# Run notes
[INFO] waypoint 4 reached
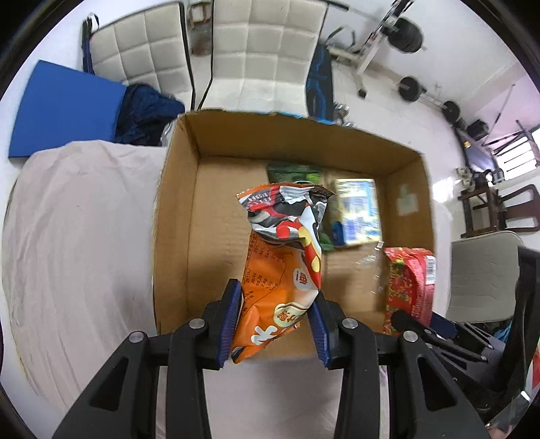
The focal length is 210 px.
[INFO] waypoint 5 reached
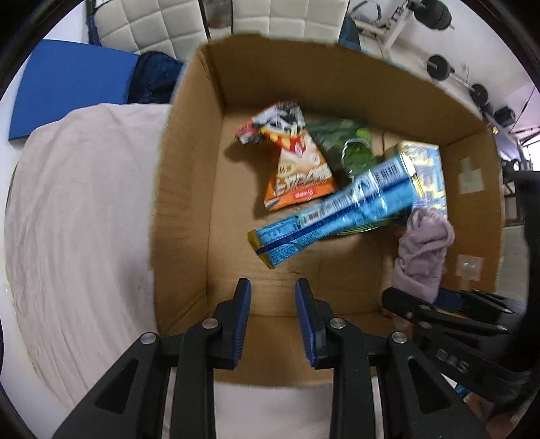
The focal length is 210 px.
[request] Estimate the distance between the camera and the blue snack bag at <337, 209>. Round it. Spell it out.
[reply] Sixteen centimetres.
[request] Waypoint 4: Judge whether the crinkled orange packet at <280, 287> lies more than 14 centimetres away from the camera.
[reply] Nope.
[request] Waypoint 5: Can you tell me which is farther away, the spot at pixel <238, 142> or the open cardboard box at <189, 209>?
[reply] The spot at pixel <238, 142>.
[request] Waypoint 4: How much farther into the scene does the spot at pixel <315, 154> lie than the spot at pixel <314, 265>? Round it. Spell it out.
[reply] Twenty centimetres.
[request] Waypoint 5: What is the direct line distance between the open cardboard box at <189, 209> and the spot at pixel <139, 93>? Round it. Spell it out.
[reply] Sixty-three centimetres.
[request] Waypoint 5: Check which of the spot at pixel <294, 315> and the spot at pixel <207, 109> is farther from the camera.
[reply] The spot at pixel <294, 315>.
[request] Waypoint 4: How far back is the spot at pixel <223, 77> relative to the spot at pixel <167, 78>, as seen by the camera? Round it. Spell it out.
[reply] Eleven centimetres.
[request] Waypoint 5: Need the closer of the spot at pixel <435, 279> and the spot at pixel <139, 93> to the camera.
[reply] The spot at pixel <435, 279>.
